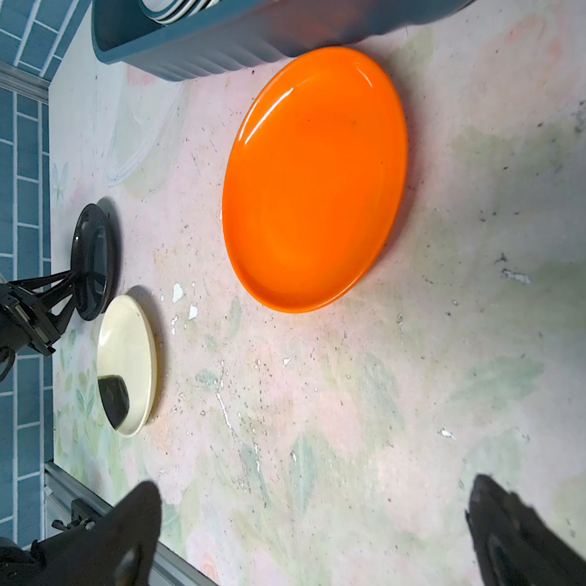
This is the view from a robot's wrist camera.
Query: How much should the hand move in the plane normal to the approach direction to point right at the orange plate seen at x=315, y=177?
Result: Right by 7 mm / up by 61 mm.
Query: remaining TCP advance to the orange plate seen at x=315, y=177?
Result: 167 mm.
